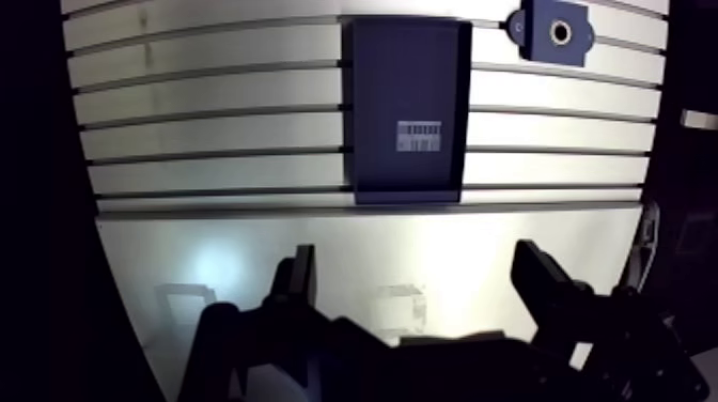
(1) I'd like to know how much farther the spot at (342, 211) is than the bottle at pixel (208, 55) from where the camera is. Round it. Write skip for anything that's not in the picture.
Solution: skip
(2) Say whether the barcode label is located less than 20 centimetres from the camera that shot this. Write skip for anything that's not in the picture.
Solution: No
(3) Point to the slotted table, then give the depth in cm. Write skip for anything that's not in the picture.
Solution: (214, 128), 46 centimetres
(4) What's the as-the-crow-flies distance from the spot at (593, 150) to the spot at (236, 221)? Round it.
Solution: 48 centimetres
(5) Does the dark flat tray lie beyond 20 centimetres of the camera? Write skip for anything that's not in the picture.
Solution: Yes
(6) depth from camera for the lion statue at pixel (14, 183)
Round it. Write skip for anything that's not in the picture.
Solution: skip
